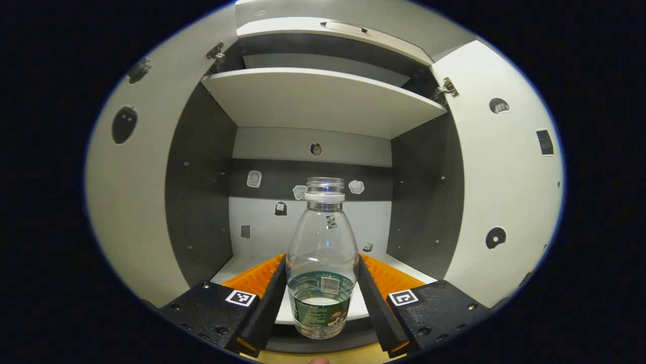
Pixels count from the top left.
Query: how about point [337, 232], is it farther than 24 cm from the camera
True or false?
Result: false
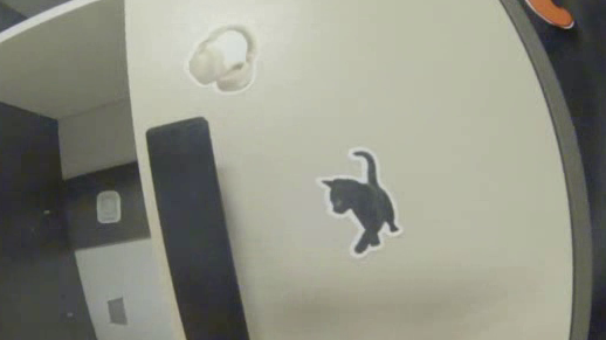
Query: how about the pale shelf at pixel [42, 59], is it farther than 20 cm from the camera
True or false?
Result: true
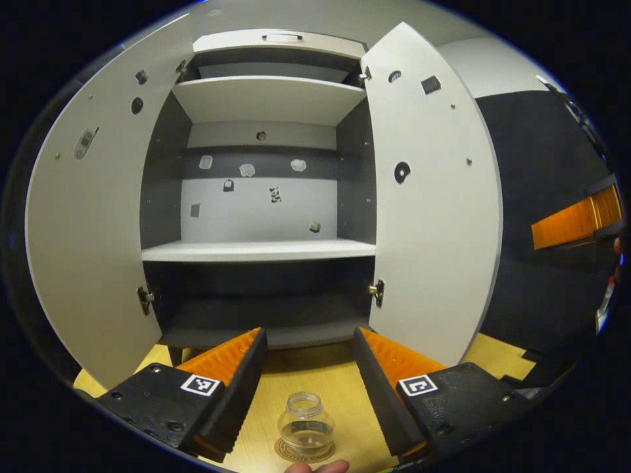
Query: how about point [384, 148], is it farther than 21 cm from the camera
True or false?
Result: true
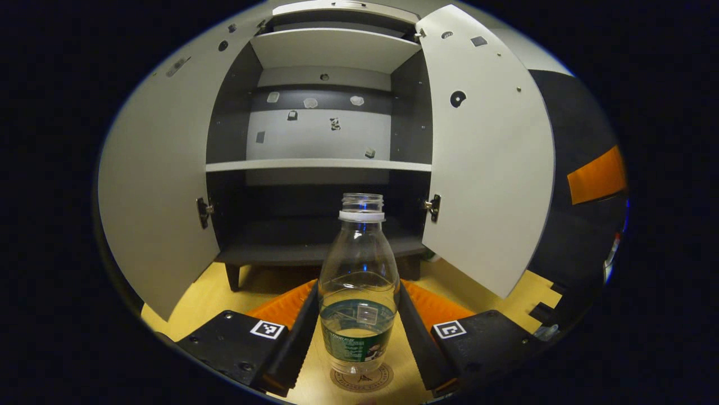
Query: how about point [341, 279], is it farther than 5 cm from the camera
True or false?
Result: true
